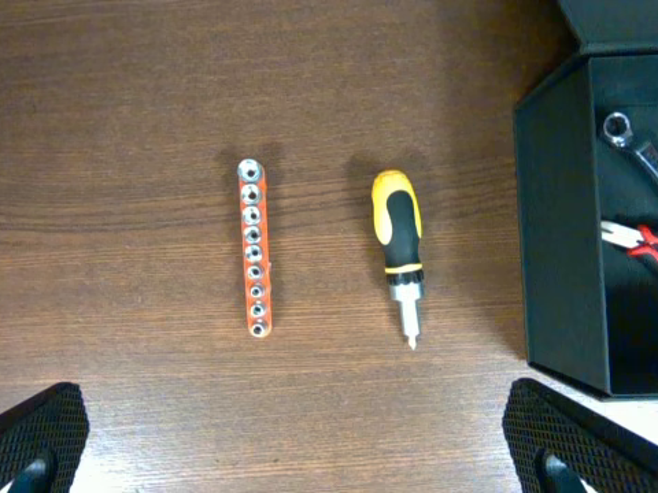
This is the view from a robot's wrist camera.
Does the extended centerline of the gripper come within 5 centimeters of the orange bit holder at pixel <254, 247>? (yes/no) no
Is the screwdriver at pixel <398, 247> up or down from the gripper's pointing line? down
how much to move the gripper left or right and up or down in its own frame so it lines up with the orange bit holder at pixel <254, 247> left 29 millimeters, then down 59 millimeters
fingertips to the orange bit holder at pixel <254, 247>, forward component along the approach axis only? 199 millimeters
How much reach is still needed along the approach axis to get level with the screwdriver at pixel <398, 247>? 186 millimeters
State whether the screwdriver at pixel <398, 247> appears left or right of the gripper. right
